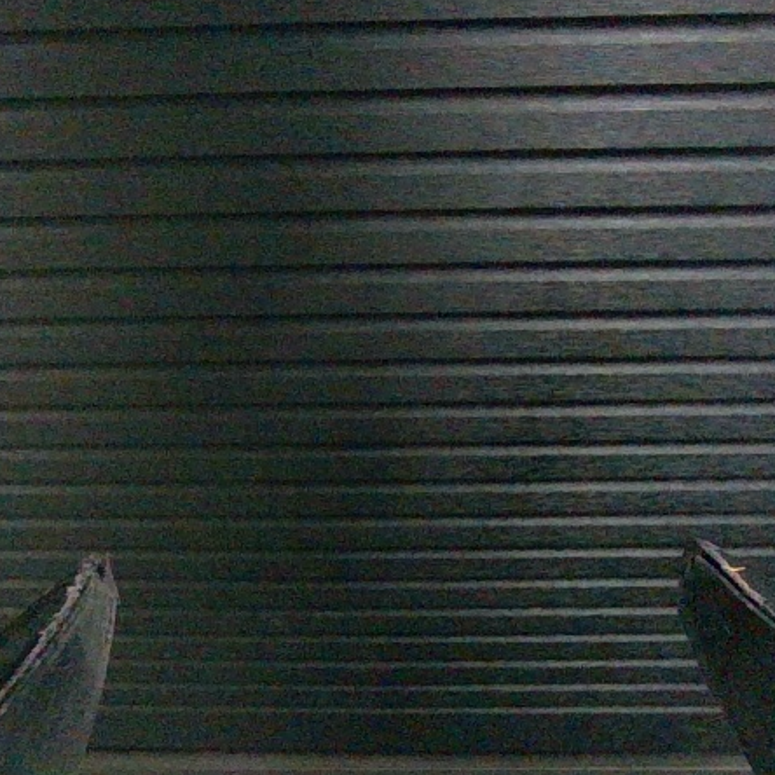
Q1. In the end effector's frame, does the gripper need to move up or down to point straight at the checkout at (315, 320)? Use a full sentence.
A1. To aim directly at the checkout at (315, 320), the end effector must shift, in its own frame, down.

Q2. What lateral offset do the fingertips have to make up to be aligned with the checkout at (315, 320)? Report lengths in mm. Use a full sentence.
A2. The horizontal offset in the image from the tool tip to the checkout at (315, 320) is 14 millimeters left.

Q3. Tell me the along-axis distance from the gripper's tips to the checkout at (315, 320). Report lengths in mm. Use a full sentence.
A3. Along where the gripper points, the separation between its tips and the checkout at (315, 320) is 213 millimeters.

